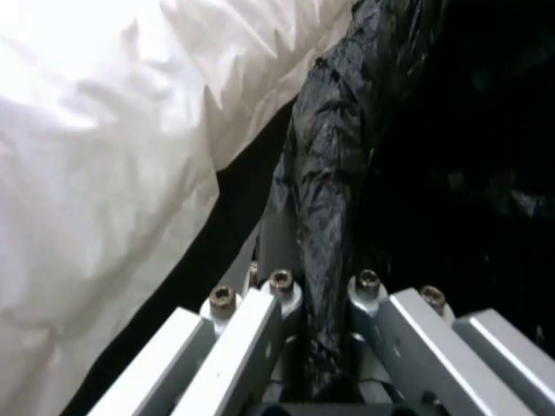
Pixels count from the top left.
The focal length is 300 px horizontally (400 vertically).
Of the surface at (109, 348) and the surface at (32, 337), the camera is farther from the surface at (109, 348).
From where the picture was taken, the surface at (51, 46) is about 10 inches away.
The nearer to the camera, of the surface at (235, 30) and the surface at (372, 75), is the surface at (372, 75).
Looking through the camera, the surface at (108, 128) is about 11 inches away.
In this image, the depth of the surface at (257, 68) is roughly 17 inches.
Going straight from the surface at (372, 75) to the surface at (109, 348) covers 13 inches.
